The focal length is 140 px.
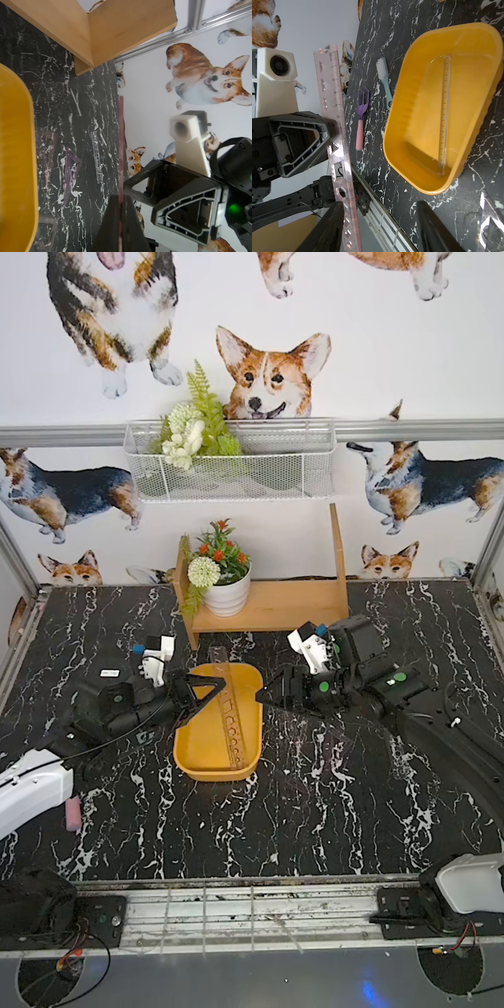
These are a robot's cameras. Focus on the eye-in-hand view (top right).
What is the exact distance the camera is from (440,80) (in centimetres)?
28.8

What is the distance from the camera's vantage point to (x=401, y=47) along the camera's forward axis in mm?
391

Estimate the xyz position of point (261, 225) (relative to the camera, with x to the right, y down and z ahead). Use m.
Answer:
(-0.318, 0.253, 0.385)

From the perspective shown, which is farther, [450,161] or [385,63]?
[385,63]

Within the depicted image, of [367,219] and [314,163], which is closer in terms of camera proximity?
[314,163]

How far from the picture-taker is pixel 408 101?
321 mm

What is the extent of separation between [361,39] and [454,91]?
472 mm

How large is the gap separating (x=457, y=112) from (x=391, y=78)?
0.22 m

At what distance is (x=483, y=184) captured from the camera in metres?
0.22

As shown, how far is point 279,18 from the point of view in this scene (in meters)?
0.53

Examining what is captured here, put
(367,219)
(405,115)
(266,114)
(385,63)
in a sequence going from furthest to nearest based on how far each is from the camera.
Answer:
(367,219) → (385,63) → (405,115) → (266,114)

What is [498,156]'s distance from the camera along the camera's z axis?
0.21 meters

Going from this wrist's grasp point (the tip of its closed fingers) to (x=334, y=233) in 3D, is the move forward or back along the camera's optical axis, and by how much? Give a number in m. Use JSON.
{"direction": "back", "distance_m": 0.018}

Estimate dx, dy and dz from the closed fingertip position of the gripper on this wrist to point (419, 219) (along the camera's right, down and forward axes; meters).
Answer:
(0.023, 0.002, -0.008)

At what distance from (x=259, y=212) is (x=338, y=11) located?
74.2cm

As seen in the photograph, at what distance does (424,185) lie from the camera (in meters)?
0.24

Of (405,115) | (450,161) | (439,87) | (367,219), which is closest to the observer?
(450,161)

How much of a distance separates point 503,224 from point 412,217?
0.573ft

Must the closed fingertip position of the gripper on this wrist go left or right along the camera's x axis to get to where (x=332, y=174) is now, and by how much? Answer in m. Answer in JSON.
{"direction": "left", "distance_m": 0.054}

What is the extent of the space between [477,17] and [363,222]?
0.59 meters

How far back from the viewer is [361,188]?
0.50 m

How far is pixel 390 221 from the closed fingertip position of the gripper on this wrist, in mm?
347

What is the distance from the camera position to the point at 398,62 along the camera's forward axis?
1.312 feet

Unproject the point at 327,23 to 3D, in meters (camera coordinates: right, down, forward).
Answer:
(-0.219, -0.409, 0.616)

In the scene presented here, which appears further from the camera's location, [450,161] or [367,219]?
[367,219]

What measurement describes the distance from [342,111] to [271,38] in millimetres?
609

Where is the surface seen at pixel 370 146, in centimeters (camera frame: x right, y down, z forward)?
(-2.4, 6.5, 47.9)
